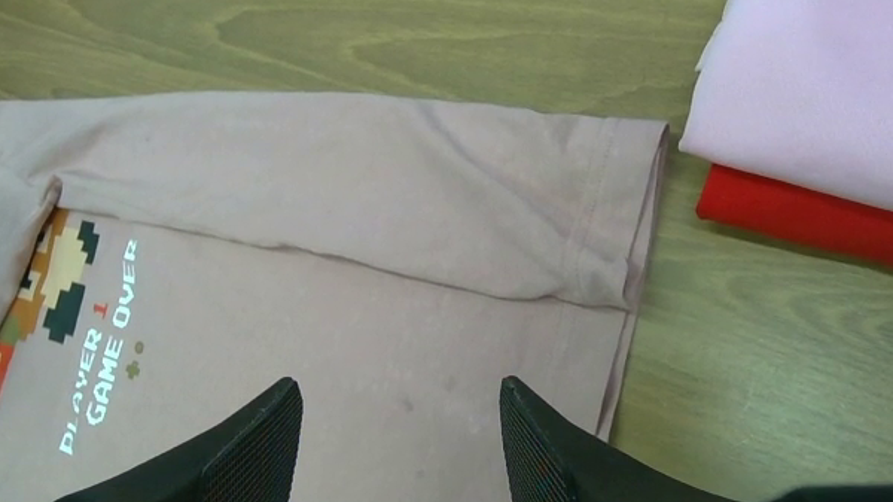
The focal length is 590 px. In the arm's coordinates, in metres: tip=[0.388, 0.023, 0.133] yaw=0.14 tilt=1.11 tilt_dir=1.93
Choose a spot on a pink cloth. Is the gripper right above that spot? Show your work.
Pink cloth: pixel (792, 105)
Spot straight below the gripper: (514, 403)
Error right in the picture ~ 0.108 m
Error up in the picture ~ 0.090 m
Picture right, in the arm's axes = (cos(yaw), sin(yaw)) = (cos(0.14), sin(0.14)) = (0.990, 0.140)
Picture up, in the arm's axes = (-sin(yaw), cos(yaw)) = (-0.140, 0.990)
Move = error right * picture right + error up * picture up = 0.108 * (0.990, 0.140) + 0.090 * (-0.140, 0.990) = (0.094, 0.104) m
Goal = tip + move = (0.388, 0.023) + (0.094, 0.104) = (0.482, 0.127) m
Distance to move = sqrt(0.094**2 + 0.104**2) = 0.140 m
Lined up (within 0.02 m)? 0.140 >= 0.02, so no
